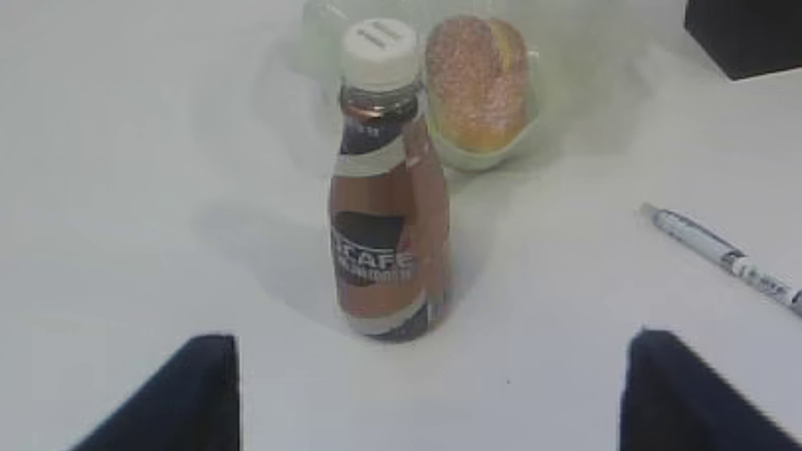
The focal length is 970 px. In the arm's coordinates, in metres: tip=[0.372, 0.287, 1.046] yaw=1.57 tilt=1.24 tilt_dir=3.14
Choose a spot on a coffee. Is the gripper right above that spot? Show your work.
Coffee: pixel (387, 216)
Where the gripper would land: below the picture
Offset right in the picture ≈ -0.015 m
Offset up in the picture ≈ 0.235 m
Picture right, in the arm's axes = (cos(yaw), sin(yaw)) = (cos(1.57), sin(1.57)) = (0.001, 1.000)
Picture up, in the arm's axes = (-sin(yaw), cos(yaw)) = (-1.000, 0.001)
Move = offset right × picture right + offset up × picture up = -0.015 × (0.001, 1.000) + 0.235 × (-1.000, 0.001) = (-0.235, -0.015) m
New position = tip + move = (0.372, 0.287) + (-0.235, -0.015) = (0.137, 0.272) m
Distance to move = √((-0.235)² + (-0.015)²) = 0.235 m
Lined up (within 0.02 m)? 0.235 ≥ 0.02, so no
